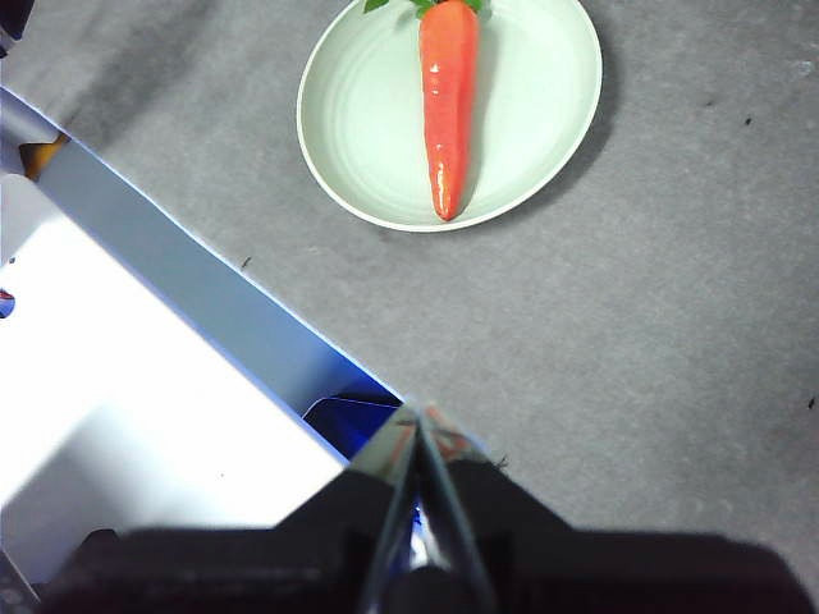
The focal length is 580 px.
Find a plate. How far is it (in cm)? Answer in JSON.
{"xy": [538, 95], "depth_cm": 37.6}
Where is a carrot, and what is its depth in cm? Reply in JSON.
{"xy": [448, 102], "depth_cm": 36.1}
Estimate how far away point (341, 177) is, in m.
0.390
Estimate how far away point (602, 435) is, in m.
0.317
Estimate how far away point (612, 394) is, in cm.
32.1
